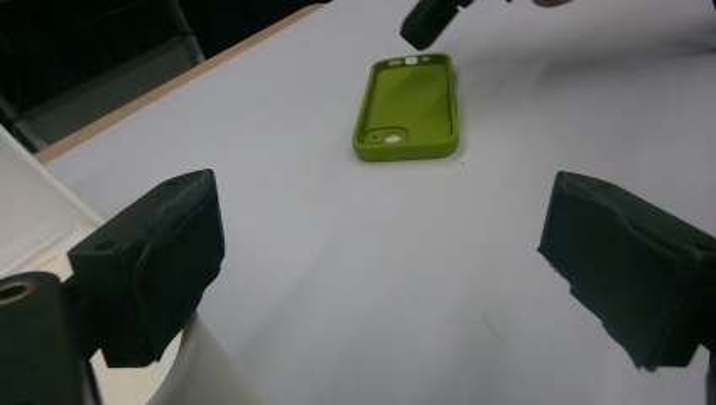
**If I drew a straight line from the case at pixel x=409, y=105 to pixel x=444, y=75, how long would it be?**
5.8 centimetres

**Depth check: which is nearer the camera, pixel x=103, y=49 or pixel x=578, y=112?**
pixel x=578, y=112

**Which is nearest the camera out of pixel x=259, y=108 and the case at pixel x=409, y=105?**
the case at pixel x=409, y=105

**I'd like the distance from the camera to pixel x=444, y=75.**
34.2 centimetres

**which one is more distant pixel x=657, y=21 or pixel x=573, y=98**
pixel x=657, y=21

